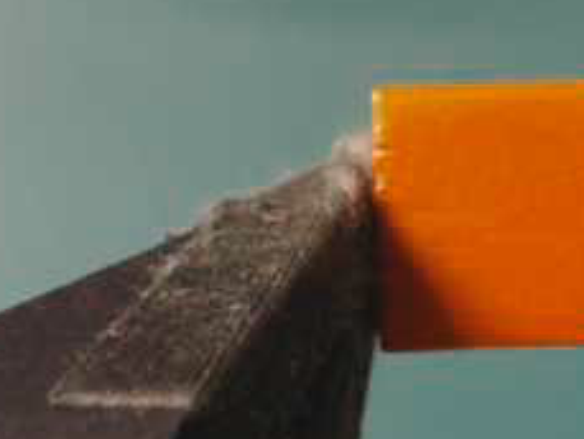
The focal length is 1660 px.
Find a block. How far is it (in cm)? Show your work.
Position in the image: (508, 213)
Edge pixels: (509, 83), (515, 349)
Span in the image = sqrt((515 - 509)^2 + (349 - 83)^2) = 266 px
Actual span: about 2.5 cm
Distance = focal length * actual span / span in the image = 1660 * 2.5 / 266 = 15.6 cm
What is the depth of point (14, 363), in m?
0.099
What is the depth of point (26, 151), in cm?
33.2
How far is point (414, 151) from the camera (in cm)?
15.5
